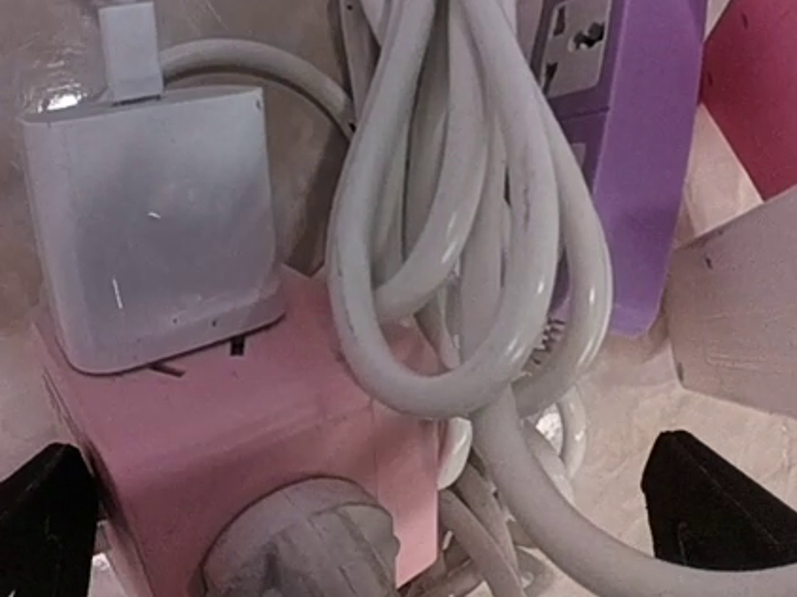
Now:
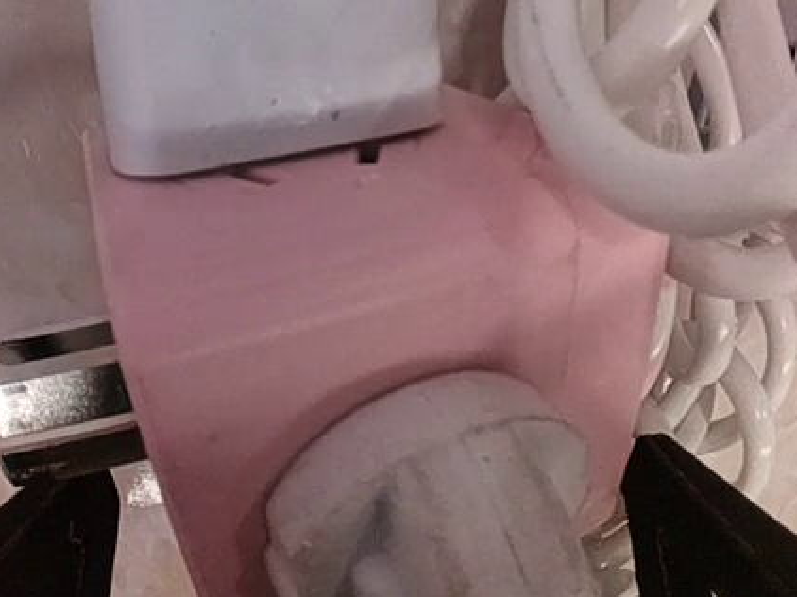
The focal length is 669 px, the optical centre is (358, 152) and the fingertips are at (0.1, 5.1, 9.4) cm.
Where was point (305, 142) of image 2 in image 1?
[196, 342]
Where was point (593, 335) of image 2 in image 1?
[389, 454]
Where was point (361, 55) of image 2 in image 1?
[228, 281]
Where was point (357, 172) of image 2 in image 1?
[232, 363]
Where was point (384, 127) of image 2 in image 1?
[246, 325]
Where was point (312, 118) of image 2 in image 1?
[200, 326]
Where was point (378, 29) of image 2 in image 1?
[238, 263]
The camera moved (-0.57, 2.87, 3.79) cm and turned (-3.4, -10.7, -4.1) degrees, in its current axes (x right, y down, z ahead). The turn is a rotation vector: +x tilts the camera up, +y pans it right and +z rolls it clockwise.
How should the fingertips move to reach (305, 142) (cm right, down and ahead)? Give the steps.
In image 1: (196, 342)
Lens distortion: too large to triangulate
Depth ~ 7.8 cm
Right of the camera = (x - centre x) * depth / focal length = (305 - 358) * 7.8 / 669 = -0.6 cm
Down from the camera = (y - centre y) * depth / focal length = (142 - 152) * 7.8 / 669 = -0.1 cm
Offset = (right, down, depth) - fingertips = (-0.6, -0.1, 7.8) - (0.1, 5.1, 9.4) = (-0.7, -5.2, -1.6) cm
Between the fingers? no
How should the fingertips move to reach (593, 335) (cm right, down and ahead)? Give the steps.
In image 1: (389, 454)
Lens distortion: too large to triangulate
Depth ~ 7.4 cm
Right of the camera ~ 2.8 cm
Down from the camera ~ 2.2 cm
Offset = (right, down, depth) - fingertips = (2.8, 2.2, 7.4) - (0.1, 5.1, 9.4) = (2.7, -2.9, -2.0) cm
Between the fingers? no
